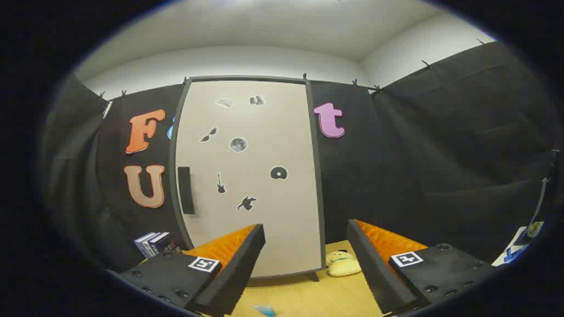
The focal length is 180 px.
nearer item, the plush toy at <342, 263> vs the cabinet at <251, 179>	the cabinet
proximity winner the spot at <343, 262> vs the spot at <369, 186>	the spot at <343, 262>
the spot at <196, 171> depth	0.405 meters
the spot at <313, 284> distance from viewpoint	0.470 meters
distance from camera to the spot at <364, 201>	1.014 meters
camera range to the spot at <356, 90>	1.209 meters
